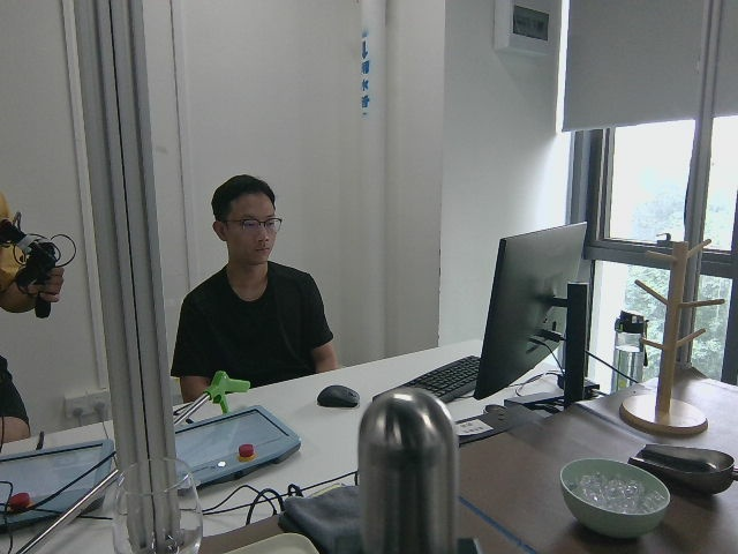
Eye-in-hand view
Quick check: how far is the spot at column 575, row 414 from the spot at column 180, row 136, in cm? Roughly 207.7 cm
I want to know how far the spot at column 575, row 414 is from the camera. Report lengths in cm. Roughly 104.4 cm
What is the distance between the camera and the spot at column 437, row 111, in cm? Roughly 233.6 cm
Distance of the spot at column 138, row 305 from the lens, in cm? Roughly 57.8 cm
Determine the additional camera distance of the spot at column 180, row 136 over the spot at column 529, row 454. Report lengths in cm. Roughly 152.8 cm
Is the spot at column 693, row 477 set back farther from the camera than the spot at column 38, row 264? Nope
